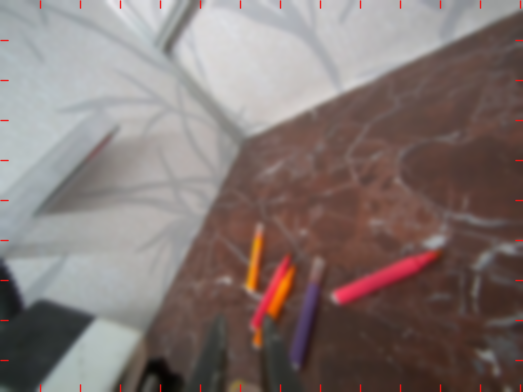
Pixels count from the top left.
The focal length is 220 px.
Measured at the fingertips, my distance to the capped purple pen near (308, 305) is 9 inches.
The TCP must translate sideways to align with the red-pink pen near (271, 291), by 2 inches to the right.
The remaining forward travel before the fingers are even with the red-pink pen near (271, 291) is 7 inches.
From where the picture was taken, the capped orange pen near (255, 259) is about 16 inches away.
